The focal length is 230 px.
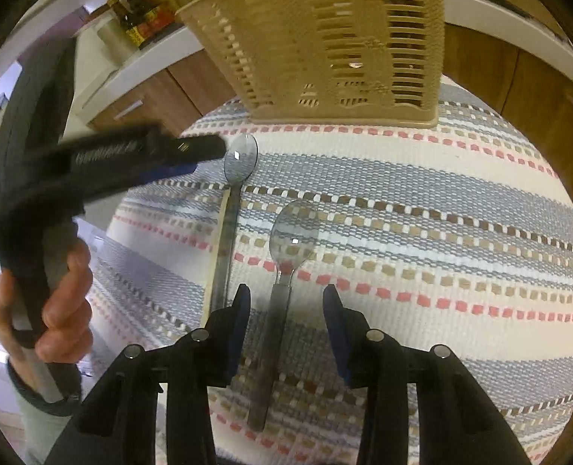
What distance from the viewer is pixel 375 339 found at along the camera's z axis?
0.07m

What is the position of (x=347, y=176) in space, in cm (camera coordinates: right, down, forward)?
(4.5, -4.1, 16.3)

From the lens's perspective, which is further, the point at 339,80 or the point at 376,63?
the point at 339,80

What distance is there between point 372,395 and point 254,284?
0.12 m

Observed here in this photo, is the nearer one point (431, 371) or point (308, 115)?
point (431, 371)

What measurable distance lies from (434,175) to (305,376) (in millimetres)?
163

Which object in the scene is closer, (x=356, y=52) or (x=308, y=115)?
(x=356, y=52)

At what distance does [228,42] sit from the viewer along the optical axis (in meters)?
0.13

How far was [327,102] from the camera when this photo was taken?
169 mm

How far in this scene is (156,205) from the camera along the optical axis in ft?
0.77

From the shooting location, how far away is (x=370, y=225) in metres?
0.14

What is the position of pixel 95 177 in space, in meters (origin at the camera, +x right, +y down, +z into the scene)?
(-0.080, -0.023, 0.070)

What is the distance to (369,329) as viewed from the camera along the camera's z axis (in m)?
0.08

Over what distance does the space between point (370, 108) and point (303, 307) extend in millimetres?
161

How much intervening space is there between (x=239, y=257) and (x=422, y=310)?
0.429 ft

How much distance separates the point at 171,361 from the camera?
0.06 m

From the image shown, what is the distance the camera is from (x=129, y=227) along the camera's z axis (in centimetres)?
24.2

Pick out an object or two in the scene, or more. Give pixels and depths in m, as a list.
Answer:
- tan utensil basket [327, 57]: 0.126 m
